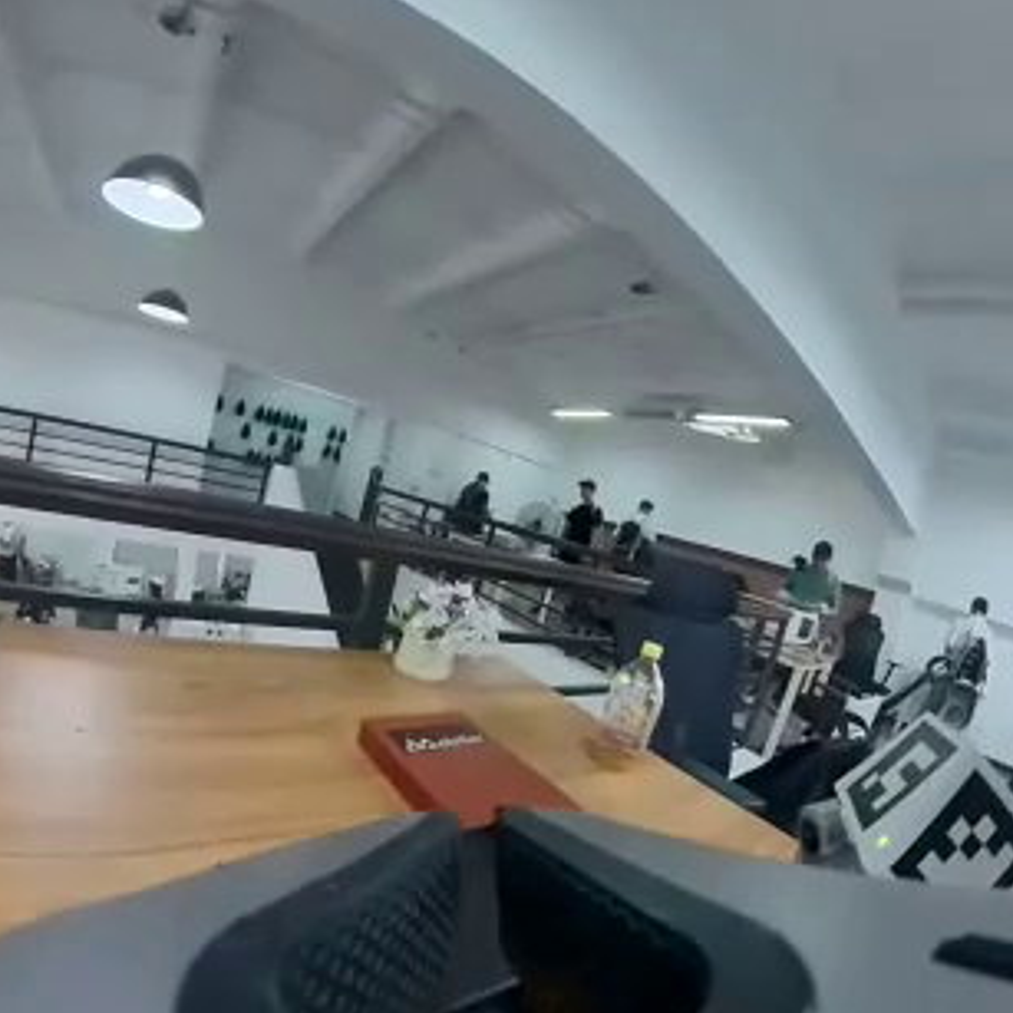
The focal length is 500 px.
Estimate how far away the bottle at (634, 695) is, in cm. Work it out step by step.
Actual span ≈ 17.7 cm
Edges: (621, 752), (648, 643)
Span in pixels = √((648 - 621)² + (752 - 643)²) = 112 px
Depth = focal length × actual span / span in pixels = 500 × 17.7 / 112 = 79.0 cm
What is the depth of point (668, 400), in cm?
542.1
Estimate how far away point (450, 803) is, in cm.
48.9
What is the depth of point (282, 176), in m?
3.669
